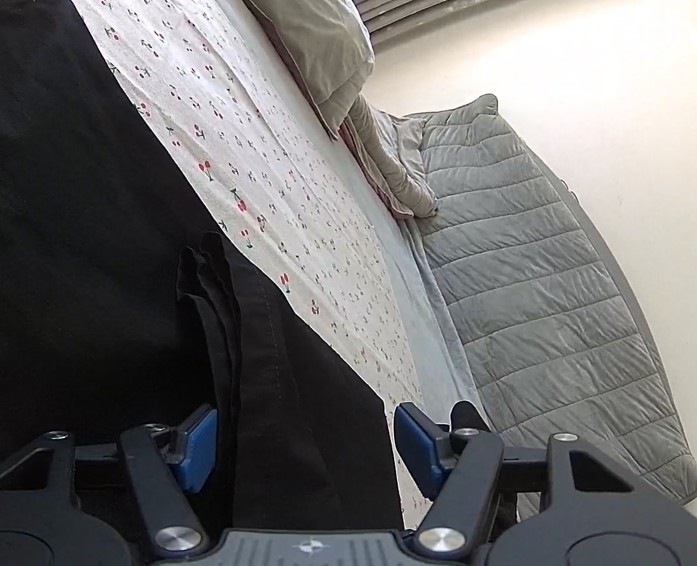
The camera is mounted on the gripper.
1. closer one? the spot at pixel <349, 48> / the spot at pixel <157, 312>
Tell me briefly.
The closer one is the spot at pixel <157, 312>.
2. Range to the spot at pixel <169, 60>? Tell me briefly.
The depth is 27.5 cm.
3. please estimate depth for the spot at pixel <544, 380>
Tell me briefly.
Around 107.3 cm.
4. Which one is farther, camera-wise: the spot at pixel <258, 57> or the spot at pixel <682, 259>? Tell me briefly.
The spot at pixel <682, 259> sits farther back.
5. For this image, determine the depth of the spot at pixel <494, 306>. Tell me briefly.
Depth: 121.9 cm.
